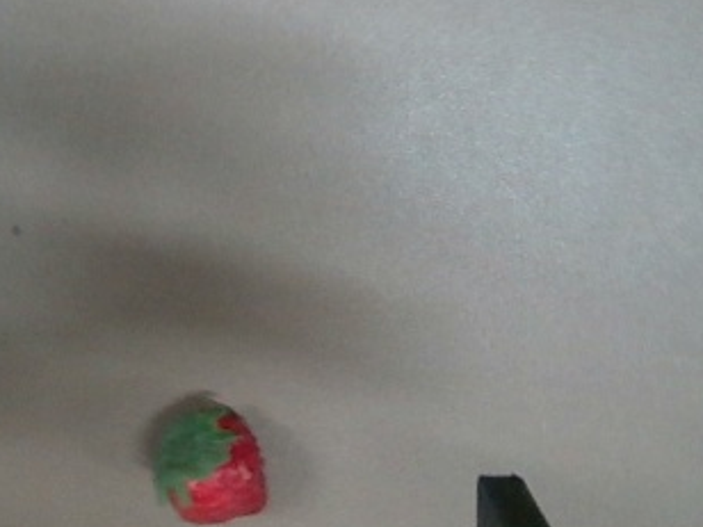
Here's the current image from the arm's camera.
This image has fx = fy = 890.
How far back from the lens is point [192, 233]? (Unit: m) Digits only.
0.264
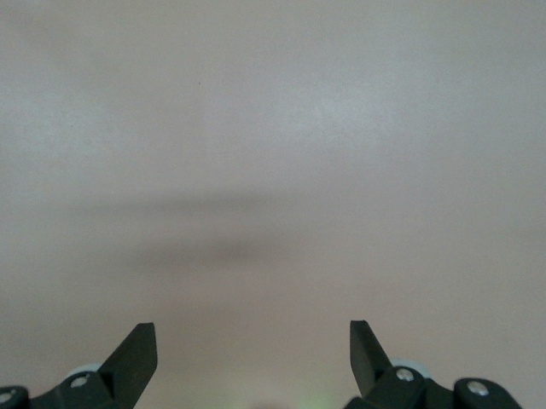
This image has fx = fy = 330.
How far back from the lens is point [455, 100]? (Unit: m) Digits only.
0.570
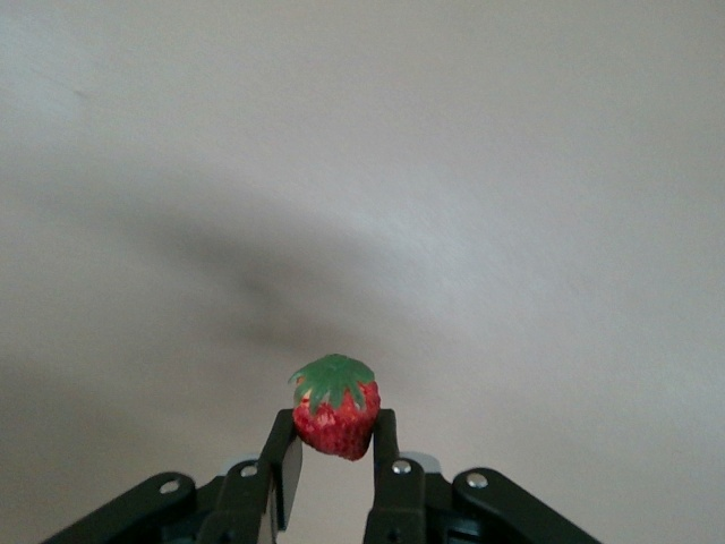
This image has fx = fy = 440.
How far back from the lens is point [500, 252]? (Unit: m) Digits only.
0.299
